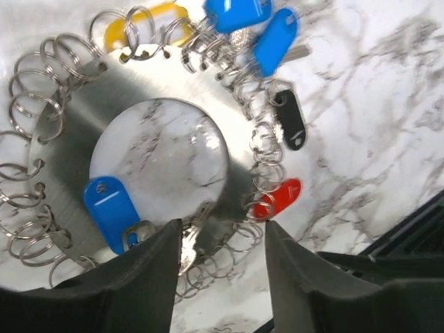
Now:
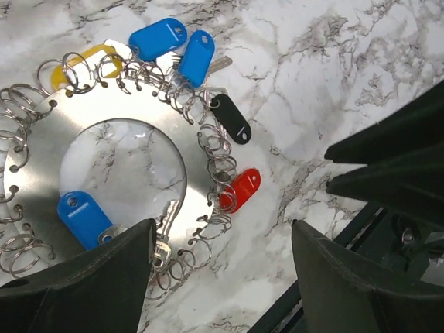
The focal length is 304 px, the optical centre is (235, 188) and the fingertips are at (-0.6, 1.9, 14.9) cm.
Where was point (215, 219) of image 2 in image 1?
[244, 228]
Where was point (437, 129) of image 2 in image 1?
out of view
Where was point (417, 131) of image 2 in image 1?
out of view
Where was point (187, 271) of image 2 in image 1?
[203, 276]
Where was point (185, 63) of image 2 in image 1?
[261, 46]
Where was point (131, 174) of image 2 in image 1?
[170, 165]
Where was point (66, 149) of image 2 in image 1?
[106, 124]
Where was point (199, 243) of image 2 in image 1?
[222, 250]
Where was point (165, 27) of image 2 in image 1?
out of view
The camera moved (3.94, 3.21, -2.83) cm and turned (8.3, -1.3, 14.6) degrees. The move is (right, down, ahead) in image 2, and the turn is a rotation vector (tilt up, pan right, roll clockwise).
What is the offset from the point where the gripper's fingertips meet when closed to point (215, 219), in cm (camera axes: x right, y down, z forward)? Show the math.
Match in image 1: (244, 228)
Lens distortion: small
Without the rotation = (244, 228) rotated by (-8.3, 1.3, -14.6) degrees = (267, 269)
Parallax in x = 267 - 215 = 52 px
Pixels from centre = 267 - 235 = 32 px
Depth = (focal length * move right - pixels from centre * move ahead) / parallax = (304 * 3.94 - 32 * (-2.83)) / 52 = (1197.76 - (-90.56)) / 52 = 1288.32 / 52 = 24.8 cm
Right of the camera = (x - centre x) * depth / focal length = (215 - 235) * 24.8 / 304 = -1.6 cm
Down from the camera = (y - centre y) * depth / focal length = (219 - 188) * 24.8 / 304 = 2.5 cm
From the fingertips = (right, down, depth) - fingertips = (-1.6, 2.5, 24.8) - (-0.6, 1.9, 14.9) = (-1.0, 0.6, 9.9) cm
Between the fingers? no
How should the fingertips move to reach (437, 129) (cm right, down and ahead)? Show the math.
Match in image 1: out of view, so can't triangulate
Depth by eye ~ 17.4 cm
Right of the camera = (x - centre x) * depth / focal length = (437 - 235) * 17.4 / 304 = 11.6 cm
Down from the camera = (y - centre y) * depth / focal length = (129 - 188) * 17.4 / 304 = -3.4 cm
From the fingertips = (right, down, depth) - fingertips = (11.6, -3.4, 17.4) - (-0.6, 1.9, 14.9) = (12.2, -5.3, 2.5) cm
Between the fingers? no
